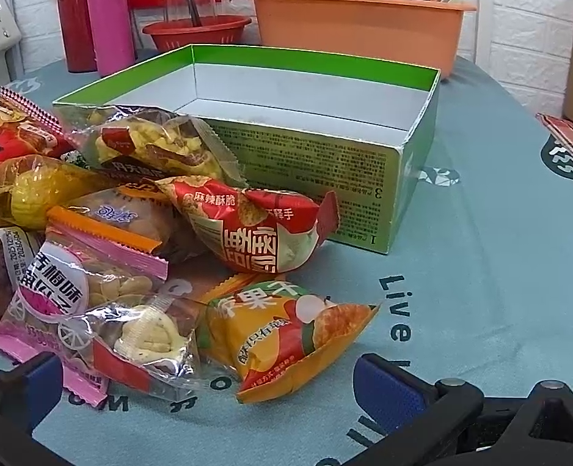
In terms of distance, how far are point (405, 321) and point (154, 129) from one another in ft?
0.532

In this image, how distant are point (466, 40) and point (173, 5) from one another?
1.733 feet

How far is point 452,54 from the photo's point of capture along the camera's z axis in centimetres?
55.8

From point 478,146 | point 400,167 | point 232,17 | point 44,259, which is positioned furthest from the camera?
point 232,17

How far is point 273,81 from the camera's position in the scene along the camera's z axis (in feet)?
1.496

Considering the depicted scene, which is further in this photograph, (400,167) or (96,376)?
(400,167)

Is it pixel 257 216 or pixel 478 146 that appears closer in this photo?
pixel 257 216

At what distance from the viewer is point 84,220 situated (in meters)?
0.208

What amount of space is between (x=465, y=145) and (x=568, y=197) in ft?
0.376

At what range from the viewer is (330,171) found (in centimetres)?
25.9

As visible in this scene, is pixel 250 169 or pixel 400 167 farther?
pixel 250 169

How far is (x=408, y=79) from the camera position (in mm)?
403

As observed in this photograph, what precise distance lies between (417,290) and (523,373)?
0.247 feet

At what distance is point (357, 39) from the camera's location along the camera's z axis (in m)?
0.539

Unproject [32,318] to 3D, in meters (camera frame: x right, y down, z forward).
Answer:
(-0.112, 0.039, 0.178)

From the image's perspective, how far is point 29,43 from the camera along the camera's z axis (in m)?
0.812

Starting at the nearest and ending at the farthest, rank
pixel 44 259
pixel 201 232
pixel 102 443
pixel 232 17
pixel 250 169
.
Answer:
pixel 102 443 < pixel 44 259 < pixel 201 232 < pixel 250 169 < pixel 232 17

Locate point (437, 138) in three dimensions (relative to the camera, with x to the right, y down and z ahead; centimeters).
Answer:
(14.8, -9.0, 42.0)

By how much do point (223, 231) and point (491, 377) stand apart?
14.4 cm

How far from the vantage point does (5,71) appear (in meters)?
0.817

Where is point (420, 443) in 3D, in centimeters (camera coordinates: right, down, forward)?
(2.4, 3.5, 6.9)

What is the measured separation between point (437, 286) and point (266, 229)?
0.106 m

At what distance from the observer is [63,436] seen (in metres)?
0.160
